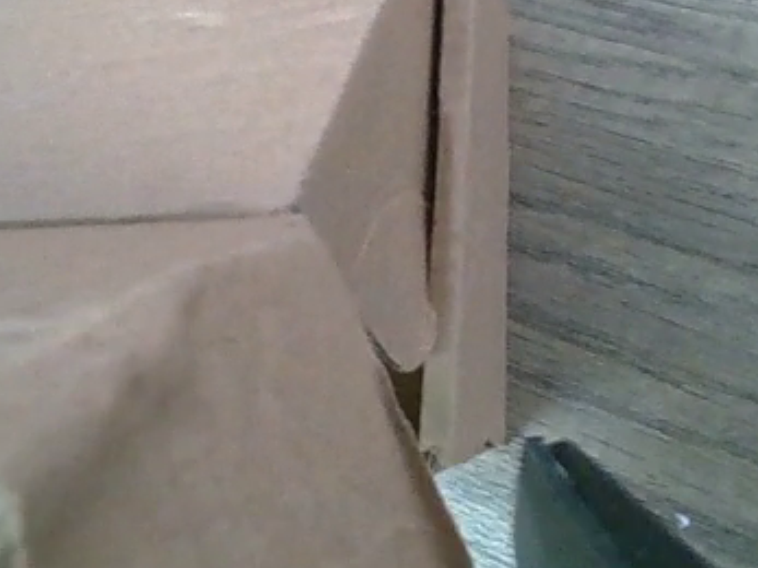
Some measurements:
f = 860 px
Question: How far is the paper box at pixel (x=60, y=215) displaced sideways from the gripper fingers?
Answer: Left by 30 mm

